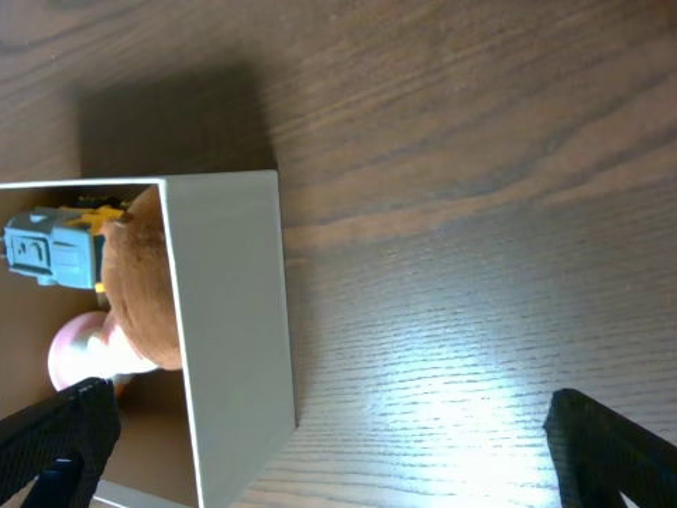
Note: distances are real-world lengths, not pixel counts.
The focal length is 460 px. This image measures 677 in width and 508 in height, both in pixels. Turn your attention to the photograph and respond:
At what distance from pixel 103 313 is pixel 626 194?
368mm

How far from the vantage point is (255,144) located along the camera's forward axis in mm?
297

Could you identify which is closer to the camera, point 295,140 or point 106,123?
point 295,140

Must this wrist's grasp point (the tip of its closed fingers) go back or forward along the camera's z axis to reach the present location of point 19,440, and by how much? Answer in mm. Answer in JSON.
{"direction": "back", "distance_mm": 25}

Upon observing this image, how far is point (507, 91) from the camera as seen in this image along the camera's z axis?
0.236 m

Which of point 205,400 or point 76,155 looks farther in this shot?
point 76,155

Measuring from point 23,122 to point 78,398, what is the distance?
388 mm

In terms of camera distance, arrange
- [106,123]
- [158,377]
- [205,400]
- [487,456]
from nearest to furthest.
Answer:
1. [205,400]
2. [487,456]
3. [106,123]
4. [158,377]

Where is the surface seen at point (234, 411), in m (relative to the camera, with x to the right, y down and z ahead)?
(-0.058, 0.088, 0.254)

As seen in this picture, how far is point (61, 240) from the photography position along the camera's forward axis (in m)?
0.287

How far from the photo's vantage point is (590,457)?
8.2cm

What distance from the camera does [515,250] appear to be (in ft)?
0.817

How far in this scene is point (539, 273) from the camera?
0.808ft

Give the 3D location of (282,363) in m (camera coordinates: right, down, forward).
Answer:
(-0.037, 0.073, 0.305)

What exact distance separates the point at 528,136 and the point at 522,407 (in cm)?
15.1

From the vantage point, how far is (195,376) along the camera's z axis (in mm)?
222

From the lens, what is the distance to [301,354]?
1.030 feet

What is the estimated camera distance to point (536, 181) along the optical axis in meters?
0.239

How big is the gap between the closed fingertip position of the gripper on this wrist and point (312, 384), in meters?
0.227

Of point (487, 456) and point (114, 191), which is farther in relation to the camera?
point (114, 191)

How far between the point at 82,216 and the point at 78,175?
8.4 cm

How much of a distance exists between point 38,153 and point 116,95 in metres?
0.102

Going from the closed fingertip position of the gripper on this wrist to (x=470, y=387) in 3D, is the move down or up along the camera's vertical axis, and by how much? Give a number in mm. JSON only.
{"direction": "down", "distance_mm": 45}

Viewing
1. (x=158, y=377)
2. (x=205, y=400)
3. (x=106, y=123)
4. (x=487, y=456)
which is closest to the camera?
(x=205, y=400)

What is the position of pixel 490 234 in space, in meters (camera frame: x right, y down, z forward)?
(0.083, -0.010, 0.253)

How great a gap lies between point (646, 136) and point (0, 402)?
0.430m

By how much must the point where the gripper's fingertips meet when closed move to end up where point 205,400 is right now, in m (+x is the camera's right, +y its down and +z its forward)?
(-0.065, 0.039, 0.134)
